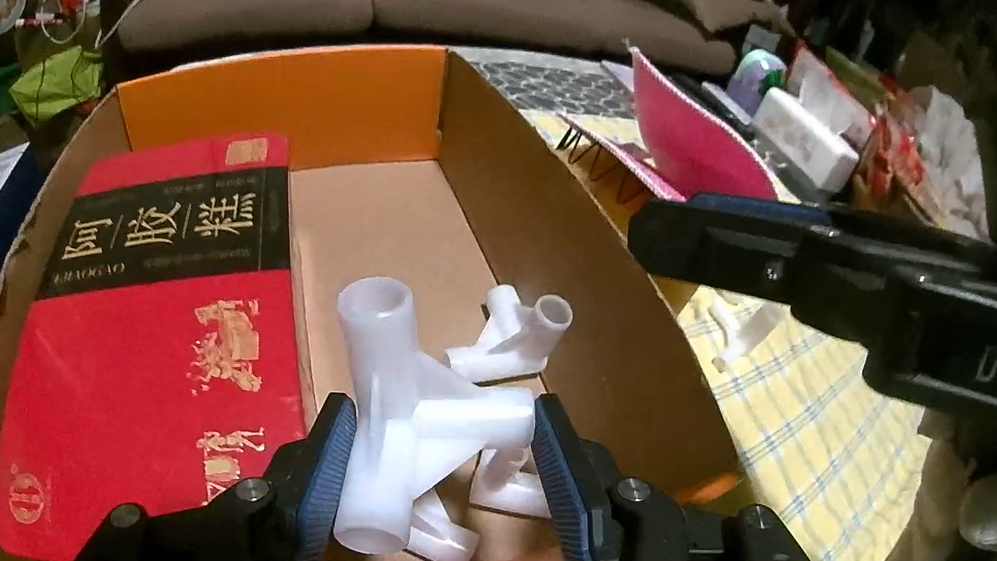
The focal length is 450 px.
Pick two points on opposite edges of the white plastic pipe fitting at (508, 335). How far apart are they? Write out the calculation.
Real span ≈ 3.7 cm
Endpoints: (488, 320), (546, 362)
Apparent span = √((546 - 488)² + (362 - 320)²) = 72 px
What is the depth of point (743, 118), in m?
0.57
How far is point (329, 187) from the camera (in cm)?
30.0
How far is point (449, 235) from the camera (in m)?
0.28
